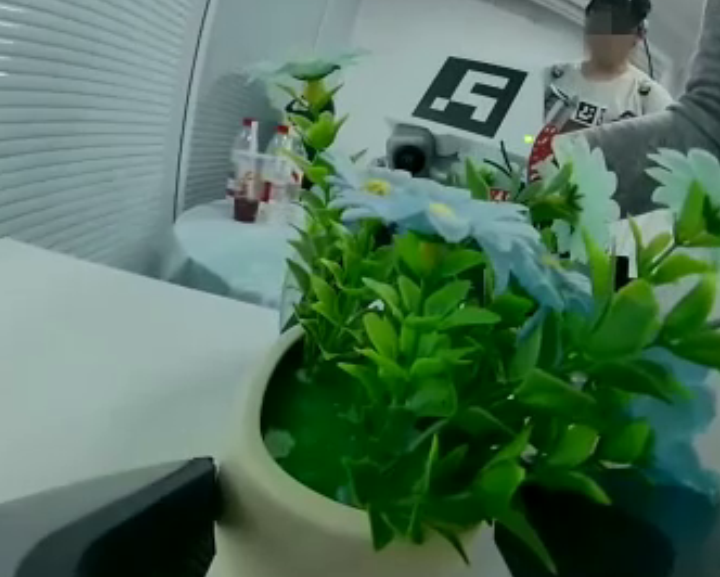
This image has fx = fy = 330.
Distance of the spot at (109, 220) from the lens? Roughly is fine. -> 56 cm.
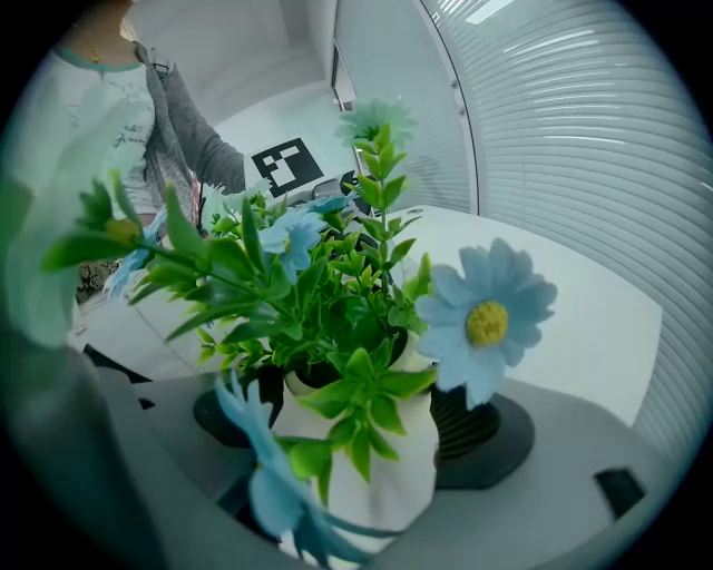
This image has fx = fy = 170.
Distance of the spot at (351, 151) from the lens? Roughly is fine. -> 193 cm.
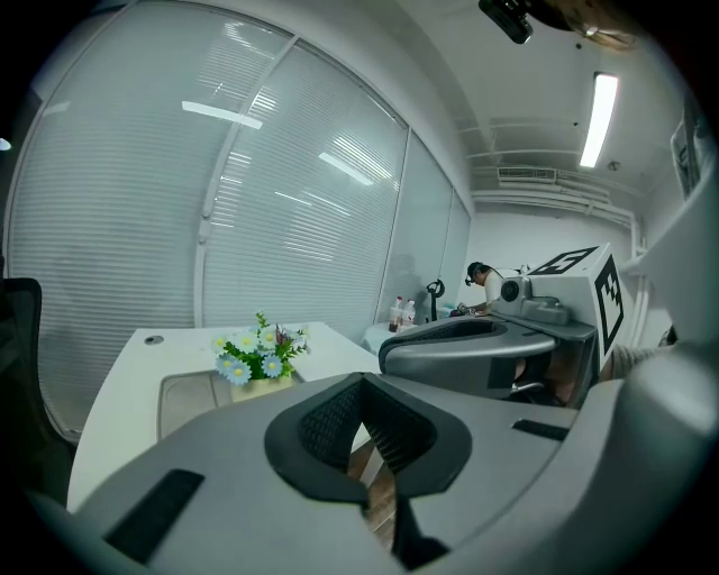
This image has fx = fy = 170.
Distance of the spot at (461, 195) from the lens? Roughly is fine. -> 209 cm.
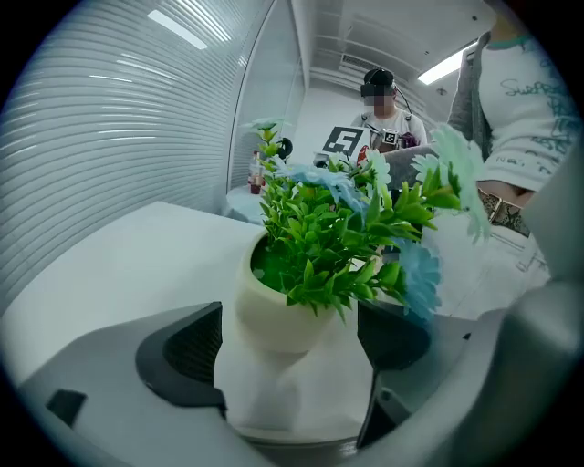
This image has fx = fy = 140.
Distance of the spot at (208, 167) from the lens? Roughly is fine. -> 59 cm.
